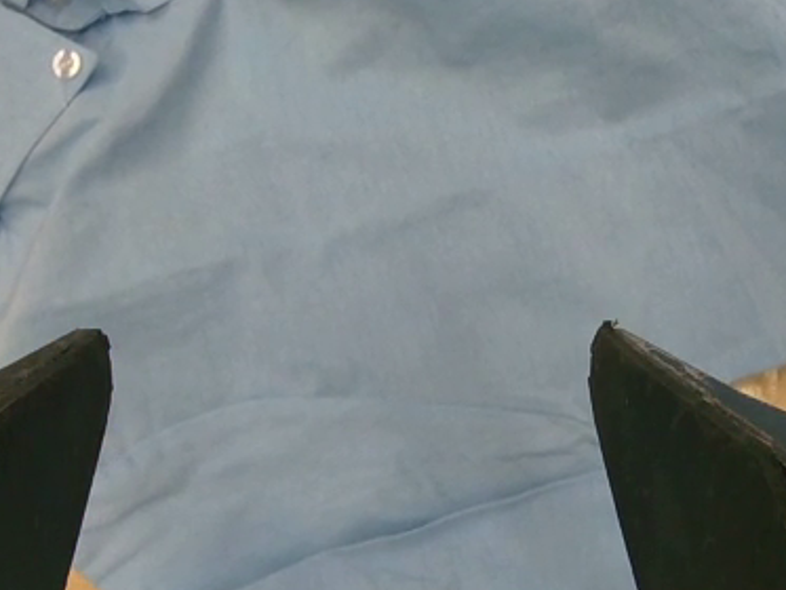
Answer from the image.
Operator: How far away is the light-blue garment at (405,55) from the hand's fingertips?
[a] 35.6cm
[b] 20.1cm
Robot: [b] 20.1cm
